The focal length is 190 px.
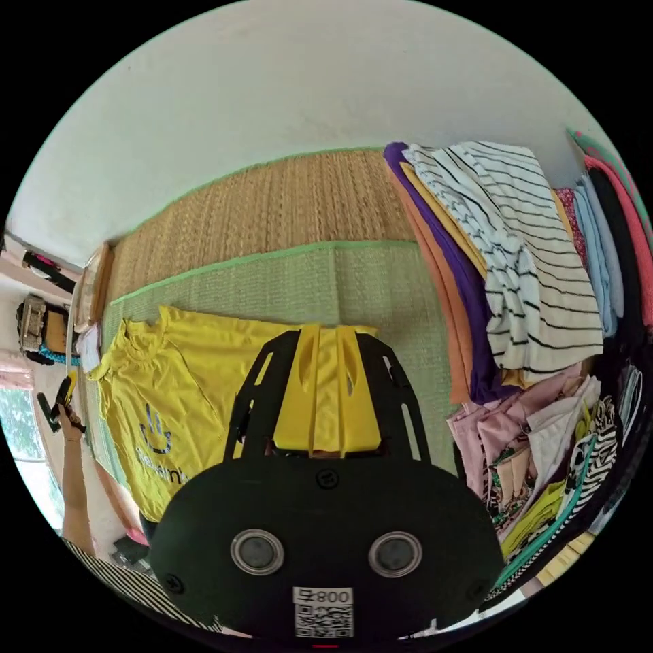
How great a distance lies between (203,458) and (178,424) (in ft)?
0.346

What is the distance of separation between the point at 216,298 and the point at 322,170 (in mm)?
402

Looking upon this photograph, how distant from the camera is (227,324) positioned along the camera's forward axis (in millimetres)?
353

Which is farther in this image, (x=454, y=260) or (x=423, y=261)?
(x=423, y=261)

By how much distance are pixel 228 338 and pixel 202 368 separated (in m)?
0.096

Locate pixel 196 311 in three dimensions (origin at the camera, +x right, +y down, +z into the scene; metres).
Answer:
(-0.308, -0.047, 0.377)

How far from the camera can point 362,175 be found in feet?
1.188

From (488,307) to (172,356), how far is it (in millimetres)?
613

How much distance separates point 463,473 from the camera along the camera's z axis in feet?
0.792

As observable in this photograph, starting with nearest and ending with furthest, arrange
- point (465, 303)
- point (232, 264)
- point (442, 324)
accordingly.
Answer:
point (465, 303) < point (442, 324) < point (232, 264)

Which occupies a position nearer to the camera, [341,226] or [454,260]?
[454,260]

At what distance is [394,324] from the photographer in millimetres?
314

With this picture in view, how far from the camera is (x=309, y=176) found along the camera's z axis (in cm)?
37.6

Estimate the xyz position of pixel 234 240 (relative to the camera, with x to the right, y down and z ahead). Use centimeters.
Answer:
(-22.0, -21.1, 38.1)

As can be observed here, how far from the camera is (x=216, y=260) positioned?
1.257ft

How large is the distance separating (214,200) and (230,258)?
0.232 meters

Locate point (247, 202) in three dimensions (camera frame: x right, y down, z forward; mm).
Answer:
(-205, -323, 386)

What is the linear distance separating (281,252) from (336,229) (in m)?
0.119

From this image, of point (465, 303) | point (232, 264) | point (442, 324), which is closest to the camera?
point (465, 303)

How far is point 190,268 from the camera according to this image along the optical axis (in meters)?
0.394

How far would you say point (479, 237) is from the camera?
0.569 feet

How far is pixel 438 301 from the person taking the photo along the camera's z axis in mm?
309
